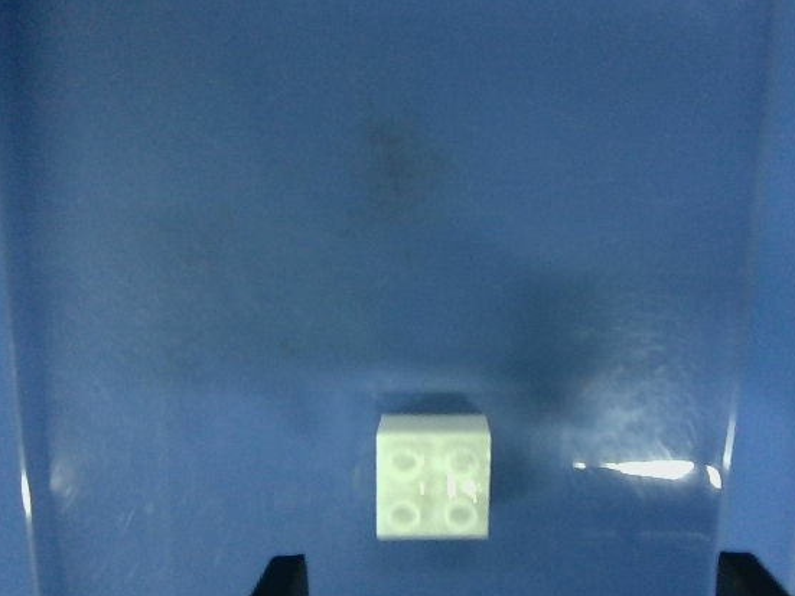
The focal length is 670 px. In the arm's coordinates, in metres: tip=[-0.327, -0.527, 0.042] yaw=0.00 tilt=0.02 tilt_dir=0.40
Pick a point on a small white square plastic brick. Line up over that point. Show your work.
Small white square plastic brick: at (432, 458)
Spot straight below the gripper: (498, 484)
Error right in the picture ≈ -0.020 m
Error up in the picture ≈ 0.016 m
Picture right, in the arm's axes = (cos(yaw), sin(yaw)) = (cos(0.00), sin(0.00)) = (1.000, 0.000)
Picture up, in the arm's axes = (-sin(yaw), cos(yaw)) = (0.000, 1.000)
Move = error right × picture right + error up × picture up = -0.020 × (1.000, 0.000) + 0.016 × (0.000, 1.000) = (-0.020, 0.016) m
New position = tip + move = (-0.327, -0.527) + (-0.020, 0.016) = (-0.347, -0.511) m
Length of the move = √((-0.020)² + 0.016²) = 0.026 m
Lined up already (within 0.02 m)? 0.026 ≥ 0.02, so no
